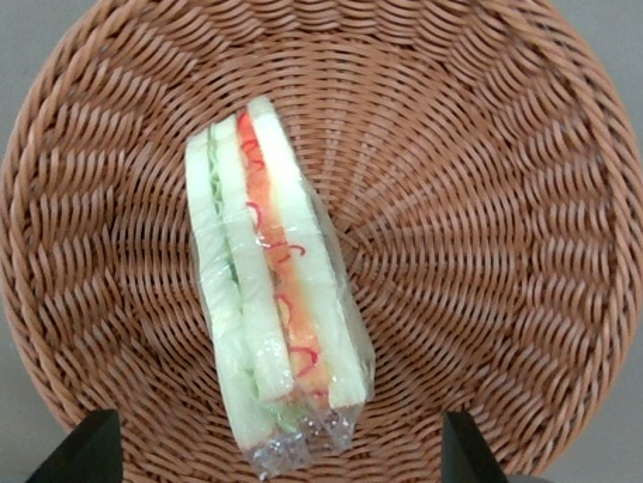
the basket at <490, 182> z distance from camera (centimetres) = 27.6
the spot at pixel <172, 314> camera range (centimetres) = 29.4
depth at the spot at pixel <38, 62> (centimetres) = 28.4
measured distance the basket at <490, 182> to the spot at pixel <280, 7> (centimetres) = 13.2
